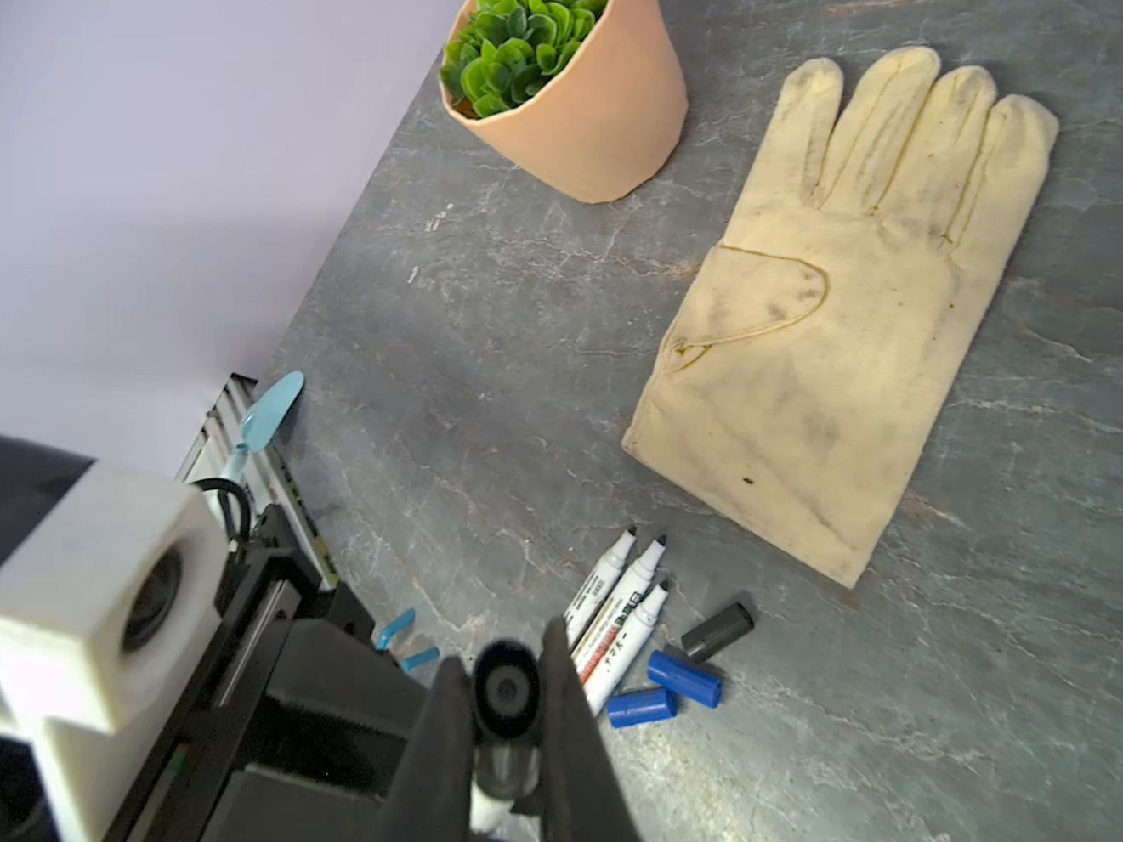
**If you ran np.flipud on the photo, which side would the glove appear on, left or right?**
right

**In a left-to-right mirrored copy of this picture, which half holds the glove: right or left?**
left

